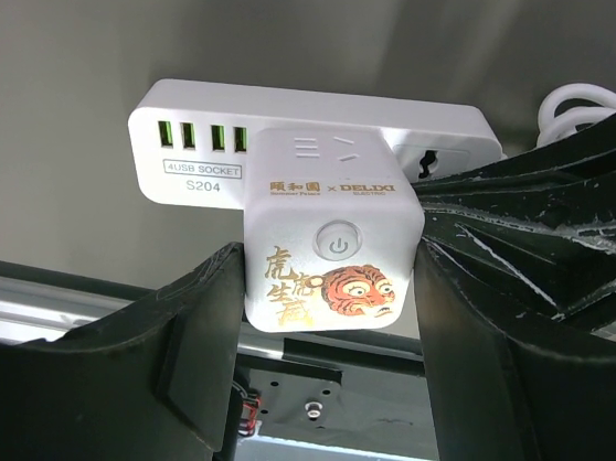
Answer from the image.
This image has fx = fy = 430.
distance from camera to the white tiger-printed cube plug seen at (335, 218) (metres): 0.129
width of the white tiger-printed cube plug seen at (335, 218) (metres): 0.055
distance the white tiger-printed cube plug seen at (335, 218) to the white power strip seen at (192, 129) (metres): 0.083
